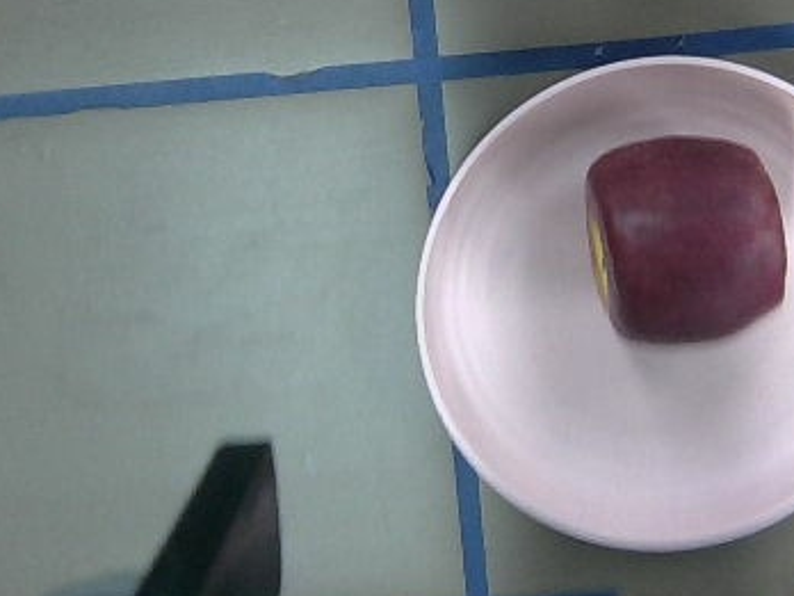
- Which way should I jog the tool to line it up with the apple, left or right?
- right
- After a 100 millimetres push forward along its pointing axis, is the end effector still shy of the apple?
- yes
